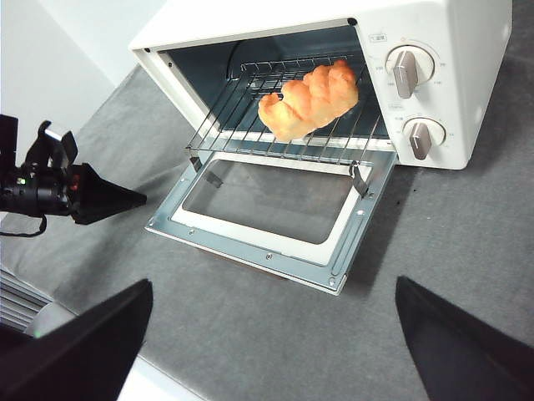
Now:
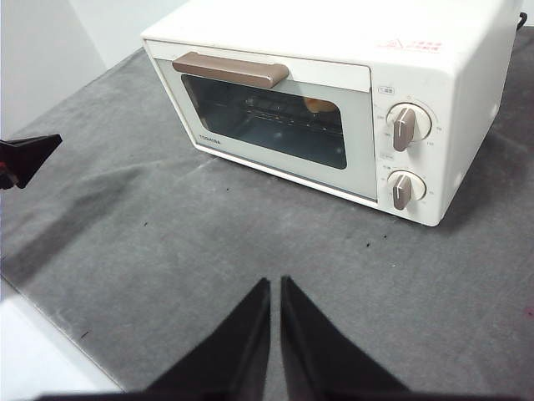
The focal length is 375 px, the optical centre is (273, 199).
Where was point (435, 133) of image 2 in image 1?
[440, 70]
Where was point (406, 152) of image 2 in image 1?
[415, 98]
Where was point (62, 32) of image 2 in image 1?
[67, 64]
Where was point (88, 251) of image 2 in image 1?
[131, 265]
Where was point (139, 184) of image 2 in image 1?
[164, 191]
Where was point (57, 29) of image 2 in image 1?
[61, 62]
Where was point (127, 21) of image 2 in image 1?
[123, 37]
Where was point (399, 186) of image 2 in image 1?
[415, 135]
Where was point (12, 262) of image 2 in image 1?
[66, 290]
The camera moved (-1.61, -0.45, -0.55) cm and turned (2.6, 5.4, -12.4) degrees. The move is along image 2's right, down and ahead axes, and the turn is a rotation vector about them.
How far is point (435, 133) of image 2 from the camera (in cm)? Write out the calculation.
In image 1: (440, 70)
Lens distortion: small
With the camera's turn undone = (440, 70) rotated by (-2.6, -5.4, 12.4) degrees = (418, 126)
Disparity in x = 418 − 435 = -17 px
Pixels from centre = 418 − 273 = 145 px
Depth = (focal length × move right − pixels from centre × move ahead) / disparity = (375 × (-1.61) − 145 × (-0.55)) / (-17) = (-603.75 − (-79.75)) / (-17) = -524 / (-17) = 30.8 cm
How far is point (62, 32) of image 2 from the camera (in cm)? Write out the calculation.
In image 1: (67, 64)
Lens distortion: small
With the camera's turn undone = (67, 64) rotated by (-2.6, -5.4, 12.4) degrees = (57, 30)
Disparity in x = 57 − 62 = -5 px, too small to triangulate
Estimated depth ≈ 140.3 cm
